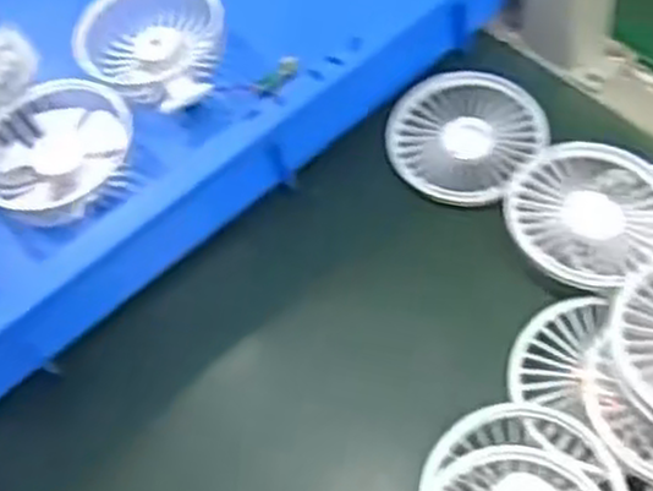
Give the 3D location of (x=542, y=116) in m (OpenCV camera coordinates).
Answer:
(0.126, -0.075, 0.533)

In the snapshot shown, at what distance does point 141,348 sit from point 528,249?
0.701 ft

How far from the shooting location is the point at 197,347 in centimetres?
52.4

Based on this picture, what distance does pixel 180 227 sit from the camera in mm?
504

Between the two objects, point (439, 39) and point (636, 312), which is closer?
point (636, 312)

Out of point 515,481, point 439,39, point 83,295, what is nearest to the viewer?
point 515,481

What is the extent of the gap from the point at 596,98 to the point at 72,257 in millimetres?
301

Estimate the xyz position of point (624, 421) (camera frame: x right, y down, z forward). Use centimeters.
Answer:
(13.7, 8.0, 43.4)

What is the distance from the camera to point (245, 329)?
52.7cm

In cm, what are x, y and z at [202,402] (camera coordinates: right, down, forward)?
(-6.5, 8.2, 51.6)

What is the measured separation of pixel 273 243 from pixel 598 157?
18.8 centimetres

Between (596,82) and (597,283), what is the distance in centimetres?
13.4

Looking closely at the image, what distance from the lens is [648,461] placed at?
42.5 centimetres

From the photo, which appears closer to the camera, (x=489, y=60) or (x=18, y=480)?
(x=18, y=480)

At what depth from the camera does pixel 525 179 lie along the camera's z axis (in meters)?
0.50

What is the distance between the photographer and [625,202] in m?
0.49

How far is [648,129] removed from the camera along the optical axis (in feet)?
1.70

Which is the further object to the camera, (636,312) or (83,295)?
(83,295)

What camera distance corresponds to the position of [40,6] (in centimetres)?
77.8

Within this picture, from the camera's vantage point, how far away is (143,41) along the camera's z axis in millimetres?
582

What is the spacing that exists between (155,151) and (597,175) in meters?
0.26

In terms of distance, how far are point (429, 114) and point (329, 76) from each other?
9.0 cm

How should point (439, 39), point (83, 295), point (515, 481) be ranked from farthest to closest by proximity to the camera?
point (439, 39) > point (83, 295) > point (515, 481)
